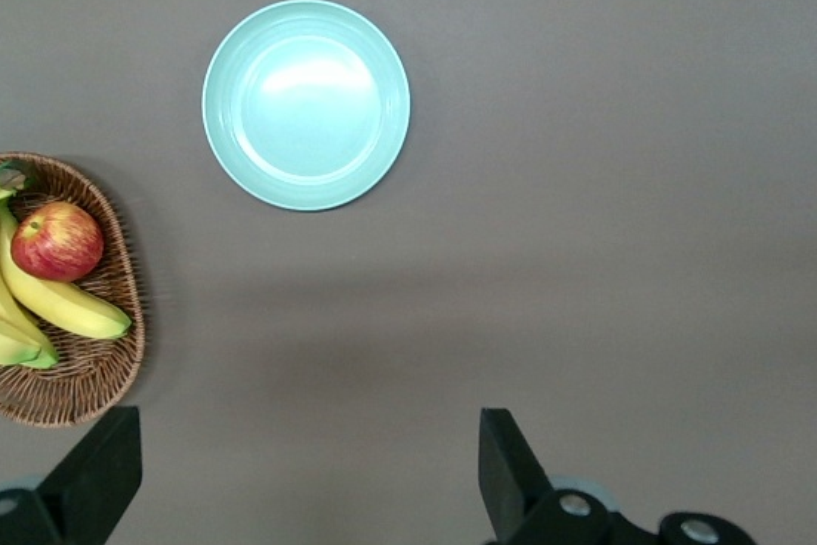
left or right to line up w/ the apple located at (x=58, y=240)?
Left

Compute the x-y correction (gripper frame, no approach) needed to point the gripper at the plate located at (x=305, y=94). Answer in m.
Left by 0.032 m, up by 0.134 m

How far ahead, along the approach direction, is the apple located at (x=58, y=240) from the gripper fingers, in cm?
34.8 cm

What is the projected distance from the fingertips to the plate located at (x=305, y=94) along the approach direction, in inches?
16.2 in

